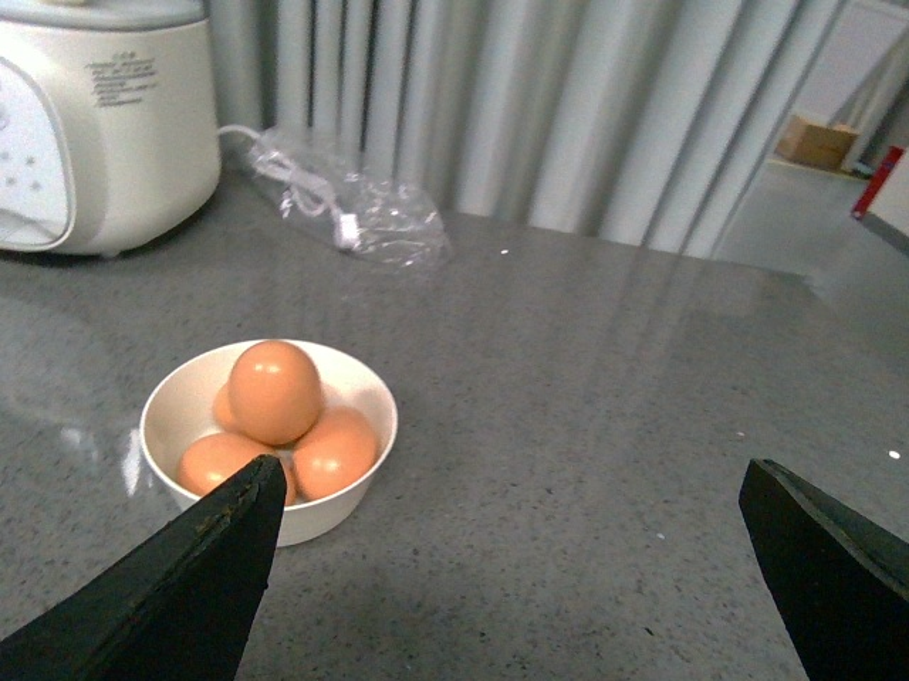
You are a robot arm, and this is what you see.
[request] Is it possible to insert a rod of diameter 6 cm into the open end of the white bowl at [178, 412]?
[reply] Yes.
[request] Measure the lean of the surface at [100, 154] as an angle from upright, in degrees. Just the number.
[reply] 1
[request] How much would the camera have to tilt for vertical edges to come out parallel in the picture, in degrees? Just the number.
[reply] 33
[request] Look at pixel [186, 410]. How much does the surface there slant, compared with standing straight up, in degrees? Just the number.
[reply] 22
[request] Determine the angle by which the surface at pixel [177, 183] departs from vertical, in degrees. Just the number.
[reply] 3
